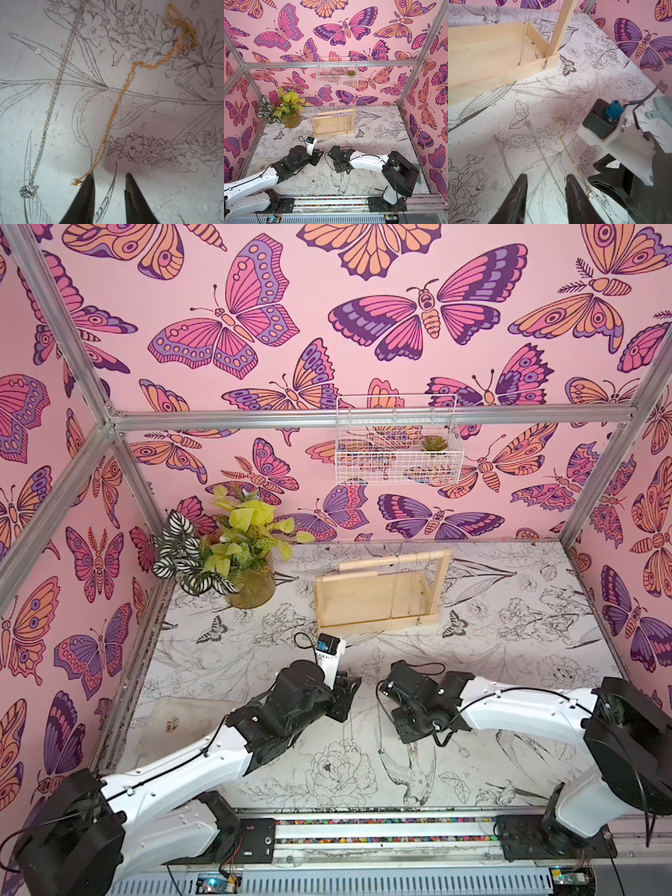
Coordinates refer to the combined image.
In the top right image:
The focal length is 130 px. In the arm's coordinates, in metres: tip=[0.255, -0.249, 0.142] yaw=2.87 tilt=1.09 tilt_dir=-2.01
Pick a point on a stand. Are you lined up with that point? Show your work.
Stand: at (482, 56)
Spot straight below the gripper: (521, 191)
Offset right in the picture ~ -0.125 m
Offset up in the picture ~ 0.263 m
Picture right, in the arm's axes = (cos(yaw), sin(yaw)) = (cos(2.87), sin(2.87)) = (-0.963, 0.268)
Picture up, in the arm's axes = (-sin(yaw), cos(yaw)) = (-0.268, -0.963)
Move = offset right * picture right + offset up * picture up = -0.125 * (-0.963, 0.268) + 0.263 * (-0.268, -0.963) = (0.050, -0.287) m
Goal = tip + move = (0.255, -0.249) + (0.050, -0.287) = (0.305, -0.536) m
Length of the move = sqrt(0.050**2 + (-0.287)**2) = 0.291 m
Lined up (within 0.02 m)? 0.291 >= 0.02, so no
